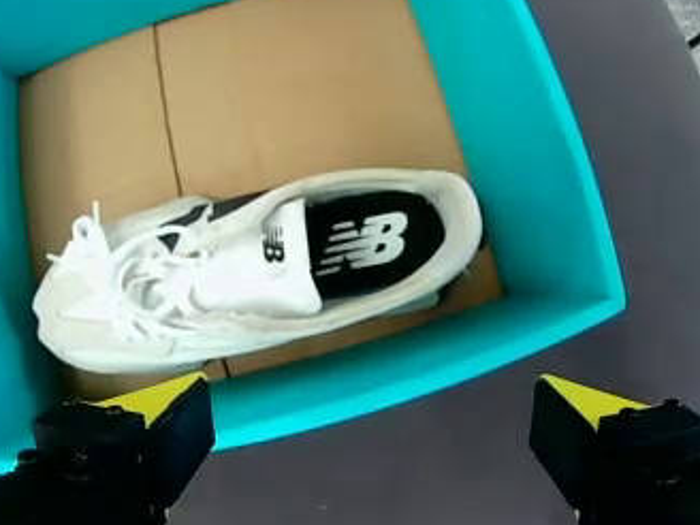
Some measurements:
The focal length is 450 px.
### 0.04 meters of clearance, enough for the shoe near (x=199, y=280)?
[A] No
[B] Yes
A

